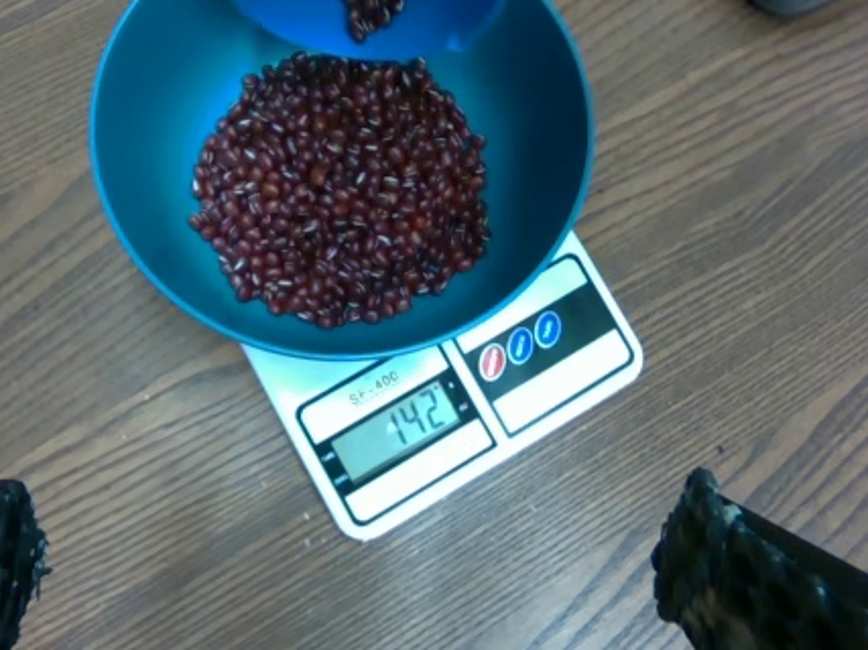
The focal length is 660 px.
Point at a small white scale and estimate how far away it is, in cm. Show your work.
Position in the image: (403, 423)
Endpoints: (297, 448), (604, 285)
Apparent size = √((604 - 297)² + (448 - 285)²) = 348 px
Real size ≈ 15.2 cm
Distance = focal length · real size / apparent size = 660 · 15.2 / 348 = 28.8 cm
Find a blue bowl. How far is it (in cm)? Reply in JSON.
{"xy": [186, 43], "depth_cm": 25.6}
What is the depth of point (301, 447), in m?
0.274
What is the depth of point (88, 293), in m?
0.306
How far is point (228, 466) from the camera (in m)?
0.288
